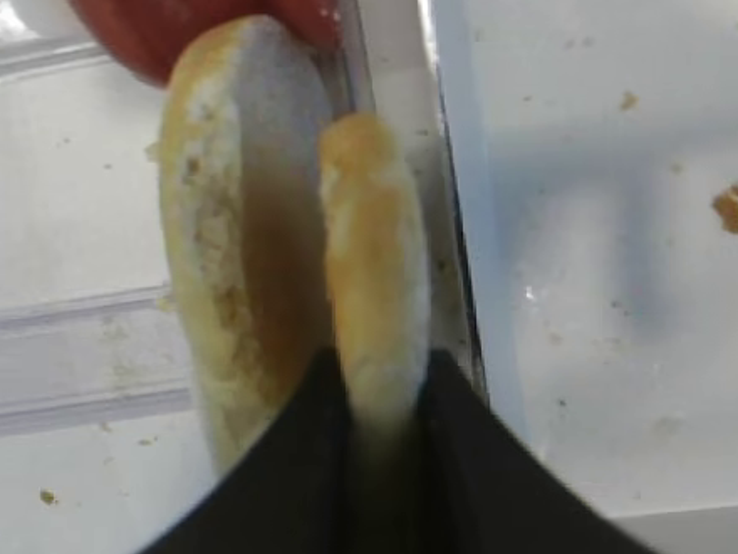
camera to point column 190, row 447 distance pls
I need it in cm.
around 24.6 cm

camera to point column 695, row 20 distance pls
I need it in cm.
around 19.8 cm

camera to point column 250, row 407 distance pls
I need it in cm.
around 14.4 cm

camera to point column 723, row 435 distance pls
I need it in cm.
around 22.4 cm

camera to point column 299, row 539 distance pls
I need it in cm.
around 7.2 cm

camera to point column 207, row 509 distance pls
I need it in cm.
around 7.8 cm

